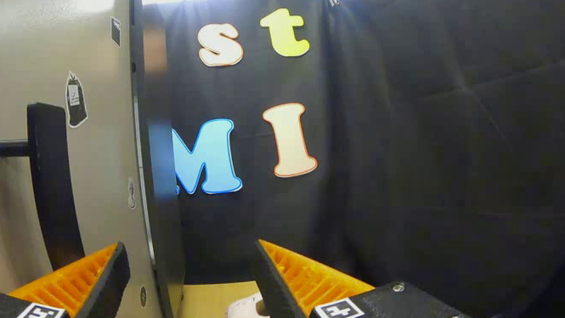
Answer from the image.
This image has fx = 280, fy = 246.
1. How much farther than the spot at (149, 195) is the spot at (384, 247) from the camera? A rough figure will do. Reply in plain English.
The additional distance from the camera to the spot at (384, 247), beyond the spot at (149, 195), is 50 cm.
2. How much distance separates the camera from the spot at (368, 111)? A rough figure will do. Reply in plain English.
The spot at (368, 111) lies at roughly 97 cm from the camera.
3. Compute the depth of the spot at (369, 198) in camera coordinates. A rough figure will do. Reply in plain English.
The spot at (369, 198) sits 96 cm from the camera.
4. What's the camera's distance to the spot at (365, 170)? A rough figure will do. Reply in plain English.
From where the picture was taken, the spot at (365, 170) is about 98 cm away.
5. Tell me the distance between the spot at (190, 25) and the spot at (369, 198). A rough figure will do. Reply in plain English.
Measured in 3D, the distance from the spot at (190, 25) to the spot at (369, 198) is 108 cm.
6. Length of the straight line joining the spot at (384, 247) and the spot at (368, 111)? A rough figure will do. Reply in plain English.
Measured point to point, the spot at (384, 247) and the spot at (368, 111) are 55 cm apart.
